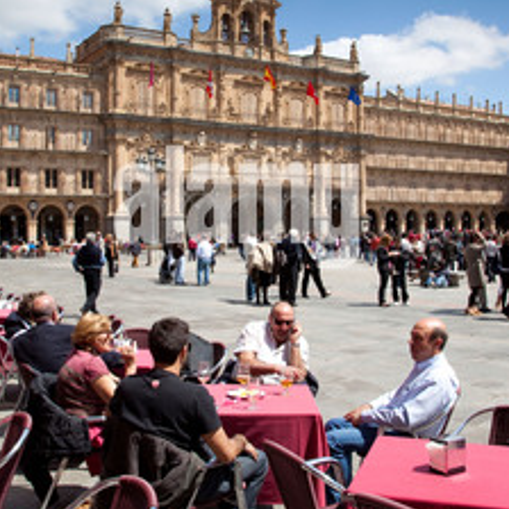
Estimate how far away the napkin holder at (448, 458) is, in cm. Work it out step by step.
Opposite edges: (427, 456), (466, 456)
Actual size ≈ 15.8 cm
Size in the image = 466 − 427 = 39 px
Focal length ≈ 660 px
Depth = focal length × actual size / size in the image = 660 × 15.8 / 39 = 267.4 cm
